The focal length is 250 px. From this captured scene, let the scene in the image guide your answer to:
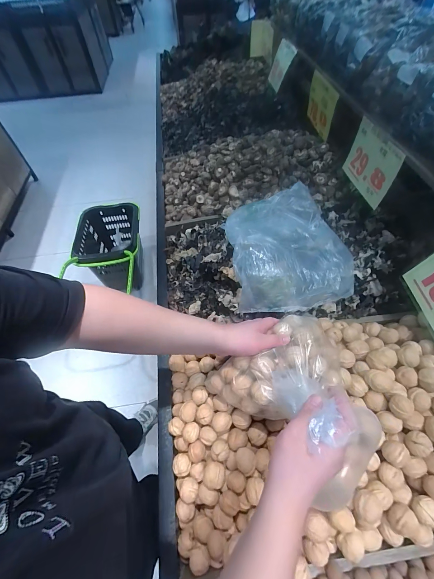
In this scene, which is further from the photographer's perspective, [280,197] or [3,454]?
[280,197]

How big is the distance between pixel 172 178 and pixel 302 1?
962 millimetres

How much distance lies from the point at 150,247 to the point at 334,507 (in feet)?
6.62

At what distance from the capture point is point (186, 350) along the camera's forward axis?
421 mm

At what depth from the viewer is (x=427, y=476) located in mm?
394

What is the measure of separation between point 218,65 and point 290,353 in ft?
5.24

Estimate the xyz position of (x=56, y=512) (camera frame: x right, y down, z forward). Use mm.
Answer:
(-146, 203, 232)

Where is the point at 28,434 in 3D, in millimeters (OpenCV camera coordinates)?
(-173, 132, 234)

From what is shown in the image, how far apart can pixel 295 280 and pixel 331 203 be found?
472 millimetres

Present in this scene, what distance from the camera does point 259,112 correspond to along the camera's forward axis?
3.610 ft

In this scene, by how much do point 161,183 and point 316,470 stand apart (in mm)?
992

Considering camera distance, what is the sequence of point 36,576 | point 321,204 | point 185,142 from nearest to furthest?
point 36,576 < point 321,204 < point 185,142

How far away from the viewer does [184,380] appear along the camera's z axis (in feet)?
1.89

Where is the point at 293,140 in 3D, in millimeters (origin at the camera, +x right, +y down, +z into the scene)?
(266, -515, 883)

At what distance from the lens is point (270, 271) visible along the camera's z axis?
52.4cm

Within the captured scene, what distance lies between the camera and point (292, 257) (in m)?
0.54

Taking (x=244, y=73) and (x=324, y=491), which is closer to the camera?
(x=324, y=491)

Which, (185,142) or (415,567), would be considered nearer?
(415,567)

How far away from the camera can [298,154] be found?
2.762 feet

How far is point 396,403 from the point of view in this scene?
1.387 ft

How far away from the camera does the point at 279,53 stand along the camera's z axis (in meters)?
1.21

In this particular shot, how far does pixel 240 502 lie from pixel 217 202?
30.60 inches

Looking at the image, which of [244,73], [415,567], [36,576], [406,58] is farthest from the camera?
[244,73]
